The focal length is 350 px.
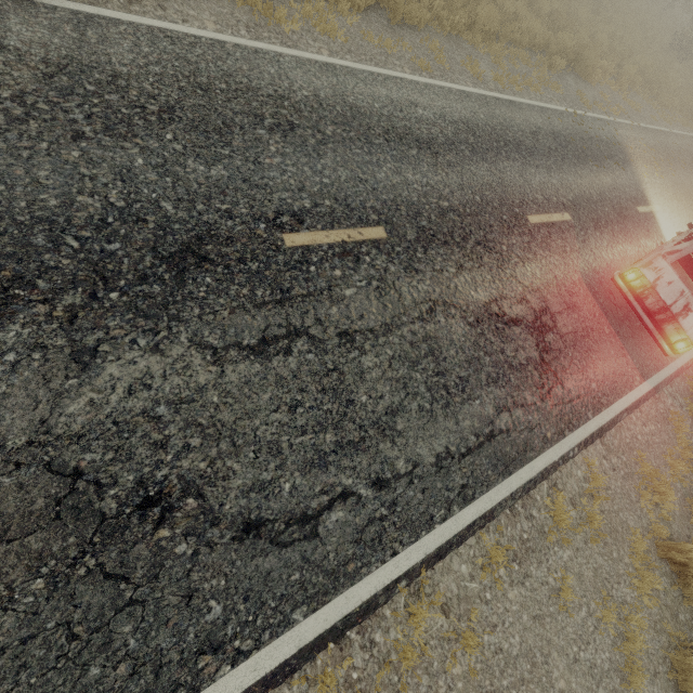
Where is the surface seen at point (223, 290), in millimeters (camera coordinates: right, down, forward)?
(-1247, -566, 3516)

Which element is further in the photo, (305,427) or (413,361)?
(413,361)

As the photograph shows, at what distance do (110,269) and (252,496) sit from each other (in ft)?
7.88

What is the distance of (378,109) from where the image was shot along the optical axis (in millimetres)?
5941

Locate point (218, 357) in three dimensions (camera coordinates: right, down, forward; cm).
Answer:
(-121, 11, 326)

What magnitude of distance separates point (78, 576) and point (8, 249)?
8.57 feet

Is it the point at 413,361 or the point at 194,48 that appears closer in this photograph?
the point at 413,361

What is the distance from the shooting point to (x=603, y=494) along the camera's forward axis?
5078mm

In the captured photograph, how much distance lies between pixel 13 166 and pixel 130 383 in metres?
2.30

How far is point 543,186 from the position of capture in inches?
288

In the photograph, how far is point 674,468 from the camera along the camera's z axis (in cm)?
598

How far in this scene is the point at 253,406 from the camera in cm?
325

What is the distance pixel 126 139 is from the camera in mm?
3707

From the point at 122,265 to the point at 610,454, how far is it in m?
7.04

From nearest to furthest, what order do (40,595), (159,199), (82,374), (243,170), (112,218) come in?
(40,595)
(82,374)
(112,218)
(159,199)
(243,170)

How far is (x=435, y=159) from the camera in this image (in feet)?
19.7

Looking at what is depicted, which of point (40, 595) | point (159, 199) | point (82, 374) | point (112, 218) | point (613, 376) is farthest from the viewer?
point (613, 376)

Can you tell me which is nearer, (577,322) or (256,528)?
(256,528)

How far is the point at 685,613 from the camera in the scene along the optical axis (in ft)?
16.1

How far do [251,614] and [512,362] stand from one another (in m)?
4.30

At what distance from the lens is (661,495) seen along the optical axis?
556cm

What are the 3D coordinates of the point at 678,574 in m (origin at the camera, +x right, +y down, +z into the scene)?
(4.89, 3.36, 5.11)

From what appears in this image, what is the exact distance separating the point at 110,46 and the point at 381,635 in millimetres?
7075
